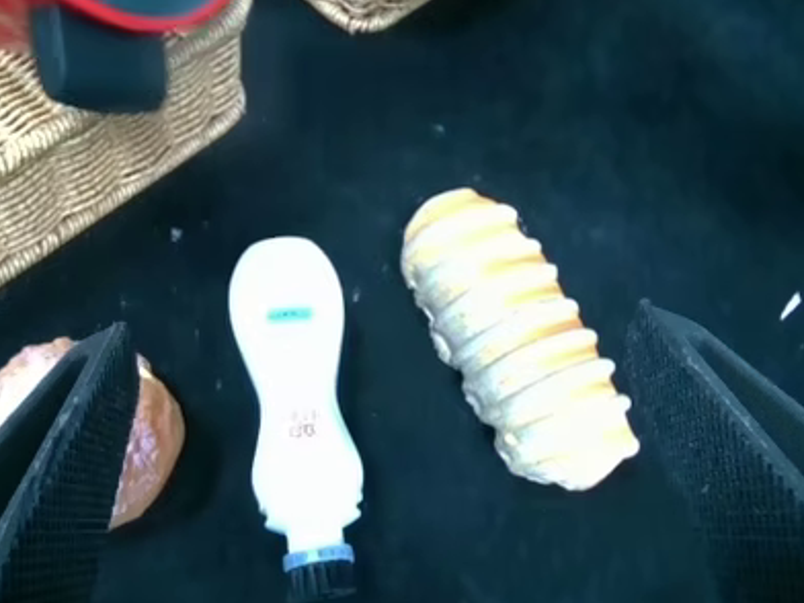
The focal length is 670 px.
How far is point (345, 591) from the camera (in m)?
0.242
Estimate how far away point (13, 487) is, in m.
0.087
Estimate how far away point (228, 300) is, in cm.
28.4
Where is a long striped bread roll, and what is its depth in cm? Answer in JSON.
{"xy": [511, 337], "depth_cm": 27.8}
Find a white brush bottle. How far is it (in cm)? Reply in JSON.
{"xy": [288, 298], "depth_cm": 27.4}
